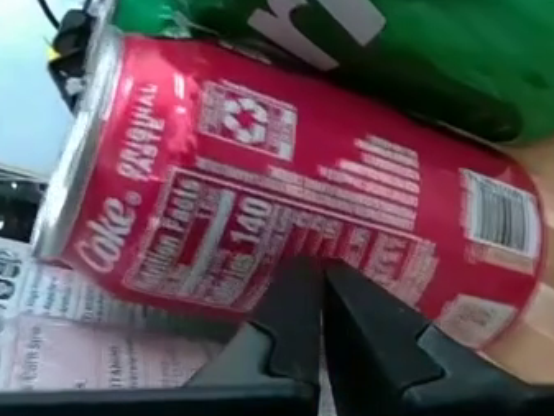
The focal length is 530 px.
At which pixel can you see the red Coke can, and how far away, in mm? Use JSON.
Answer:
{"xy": [311, 240], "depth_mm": 110}

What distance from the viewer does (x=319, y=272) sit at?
0.095m

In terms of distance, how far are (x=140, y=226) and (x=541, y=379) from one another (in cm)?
11.1

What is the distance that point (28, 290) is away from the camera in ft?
0.517

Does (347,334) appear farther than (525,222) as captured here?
No

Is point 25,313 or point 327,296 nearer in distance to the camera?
point 327,296

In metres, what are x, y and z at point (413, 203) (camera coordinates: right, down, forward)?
(0.031, -0.001, 0.119)

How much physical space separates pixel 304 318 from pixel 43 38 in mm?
3186

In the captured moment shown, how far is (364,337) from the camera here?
0.237 ft

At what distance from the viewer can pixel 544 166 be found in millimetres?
150

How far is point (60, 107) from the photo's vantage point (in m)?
2.972

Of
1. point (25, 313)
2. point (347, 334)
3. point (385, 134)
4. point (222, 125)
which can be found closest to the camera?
point (347, 334)

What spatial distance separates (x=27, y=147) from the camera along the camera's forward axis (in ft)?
9.778

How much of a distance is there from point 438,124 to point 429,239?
0.124ft

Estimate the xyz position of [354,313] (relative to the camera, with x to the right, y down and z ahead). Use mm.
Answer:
(11, 15, 78)

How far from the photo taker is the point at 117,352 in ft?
0.372

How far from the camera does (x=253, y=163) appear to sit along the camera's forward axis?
103 millimetres

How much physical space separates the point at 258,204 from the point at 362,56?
4.4cm
